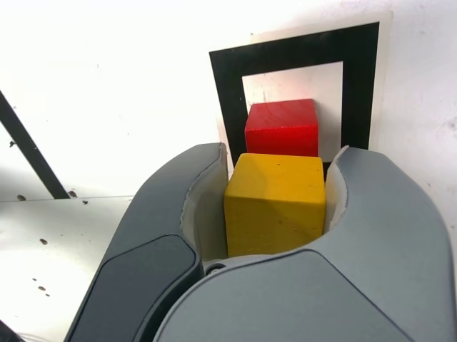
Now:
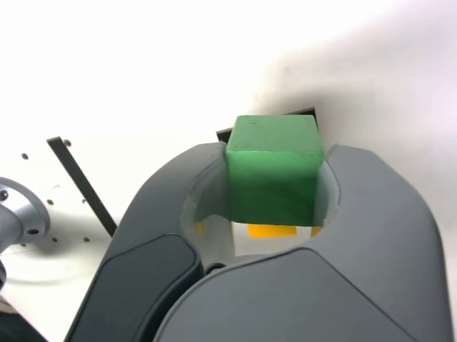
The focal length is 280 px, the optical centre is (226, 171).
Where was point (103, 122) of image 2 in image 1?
[30, 18]
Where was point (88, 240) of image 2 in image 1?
[24, 199]
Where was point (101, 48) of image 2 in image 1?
out of view
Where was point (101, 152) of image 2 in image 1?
[32, 72]
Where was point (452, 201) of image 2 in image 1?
out of view
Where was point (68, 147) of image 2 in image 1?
out of view
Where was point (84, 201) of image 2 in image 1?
[14, 145]
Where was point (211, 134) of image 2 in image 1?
[201, 58]
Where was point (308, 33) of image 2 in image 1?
out of view
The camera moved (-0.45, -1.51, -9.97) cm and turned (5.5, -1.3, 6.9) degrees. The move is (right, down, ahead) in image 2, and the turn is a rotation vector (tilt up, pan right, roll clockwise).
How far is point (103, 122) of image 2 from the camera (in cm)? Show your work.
In image 1: (30, 18)
Lens distortion: small
With the camera's turn undone = (30, 18) rotated by (-5.5, 1.3, -6.9) degrees = (33, 76)
Shift in x = 33 - 103 = -70 px
Pixels from centre = 33 - 226 = -193 px
Depth = (focal length * move right - pixels from centre * move ahead) / shift = (280 * (-0.45) - (-193) * (-9.97)) / (-70) = (-126 - 1924.21) / (-70) = -2050.21 / (-70) = 29.3 cm
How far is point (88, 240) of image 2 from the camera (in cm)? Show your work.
In image 1: (24, 199)
Lens distortion: small
With the camera's turn undone = (24, 199) rotated by (-5.5, 1.3, -6.9) degrees = (36, 250)
Shift in x = 36 - 88 = -52 px
Pixels from centre = 36 - 226 = -190 px
Depth = (focal length * move right - pixels from centre * move ahead) / shift = (280 * (-0.45) - (-190) * (-9.97)) / (-52) = (-126 - 1894.3) / (-52) = -2020.3 / (-52) = 38.9 cm
